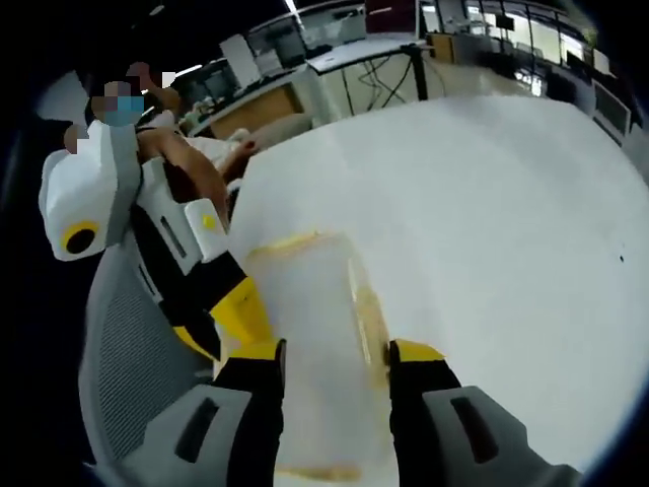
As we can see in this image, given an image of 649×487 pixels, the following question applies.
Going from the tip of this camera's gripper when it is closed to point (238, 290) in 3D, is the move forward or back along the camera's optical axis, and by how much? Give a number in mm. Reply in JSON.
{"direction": "back", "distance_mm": 30}

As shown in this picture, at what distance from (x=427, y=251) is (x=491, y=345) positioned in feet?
0.37

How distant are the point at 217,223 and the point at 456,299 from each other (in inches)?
7.46

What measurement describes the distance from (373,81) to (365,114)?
1.488 ft

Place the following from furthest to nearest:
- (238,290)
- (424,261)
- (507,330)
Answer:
(424,261) > (507,330) > (238,290)

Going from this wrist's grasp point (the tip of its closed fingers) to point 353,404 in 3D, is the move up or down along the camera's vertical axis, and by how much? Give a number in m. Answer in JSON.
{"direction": "down", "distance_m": 0.077}

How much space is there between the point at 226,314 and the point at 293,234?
7.21 inches

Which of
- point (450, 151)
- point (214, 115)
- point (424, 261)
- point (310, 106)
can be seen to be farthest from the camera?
point (310, 106)

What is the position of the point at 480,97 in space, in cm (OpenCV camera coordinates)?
(36.7, -37.4, 34.5)

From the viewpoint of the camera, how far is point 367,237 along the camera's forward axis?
0.23m

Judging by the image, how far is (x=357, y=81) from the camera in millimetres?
659

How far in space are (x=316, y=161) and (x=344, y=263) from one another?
20.9cm

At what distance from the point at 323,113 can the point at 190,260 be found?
86.19 inches

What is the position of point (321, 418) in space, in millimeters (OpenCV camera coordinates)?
(-10, 150, 144)

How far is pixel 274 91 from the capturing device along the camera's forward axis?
133.9 cm

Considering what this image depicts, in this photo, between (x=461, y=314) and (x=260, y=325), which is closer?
(x=260, y=325)

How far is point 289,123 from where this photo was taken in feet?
2.43

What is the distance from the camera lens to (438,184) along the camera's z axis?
0.24 meters

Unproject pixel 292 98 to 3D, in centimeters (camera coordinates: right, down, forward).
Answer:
(-35.1, -125.6, 148.7)

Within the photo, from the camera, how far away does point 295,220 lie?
28.3 centimetres

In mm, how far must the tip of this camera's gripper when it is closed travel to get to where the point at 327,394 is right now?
81

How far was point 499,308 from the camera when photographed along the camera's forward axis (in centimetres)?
14.4

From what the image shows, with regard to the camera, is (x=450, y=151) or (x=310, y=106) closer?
(x=450, y=151)

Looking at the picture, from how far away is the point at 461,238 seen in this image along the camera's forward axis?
0.19m

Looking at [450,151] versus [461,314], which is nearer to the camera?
[461,314]

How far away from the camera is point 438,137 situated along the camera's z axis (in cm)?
29.1

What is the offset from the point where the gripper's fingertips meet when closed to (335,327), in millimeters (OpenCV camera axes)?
(-10, 19, 62)
